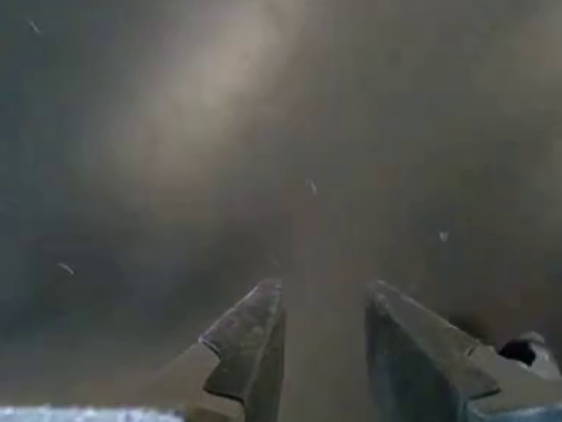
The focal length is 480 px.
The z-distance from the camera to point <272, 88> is 16.1cm.
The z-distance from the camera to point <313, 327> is 16.6cm.
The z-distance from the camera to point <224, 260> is 15.5cm.
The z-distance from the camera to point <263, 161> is 16.0cm.
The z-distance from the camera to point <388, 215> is 17.7cm.
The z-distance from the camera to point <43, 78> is 13.6cm.
